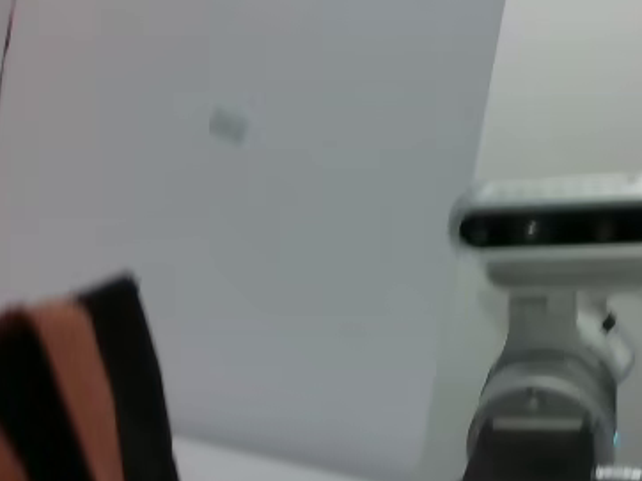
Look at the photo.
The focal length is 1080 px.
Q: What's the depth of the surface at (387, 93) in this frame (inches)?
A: Approximately 35.7 inches.
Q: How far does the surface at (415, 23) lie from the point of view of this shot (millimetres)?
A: Approximately 898 millimetres.
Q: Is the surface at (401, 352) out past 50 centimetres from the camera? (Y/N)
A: Y.
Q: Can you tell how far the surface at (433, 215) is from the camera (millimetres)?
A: Approximately 912 millimetres.
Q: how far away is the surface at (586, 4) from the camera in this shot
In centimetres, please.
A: Approximately 162.2 centimetres.
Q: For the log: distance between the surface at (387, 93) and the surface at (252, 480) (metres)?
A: Approximately 0.335 metres.
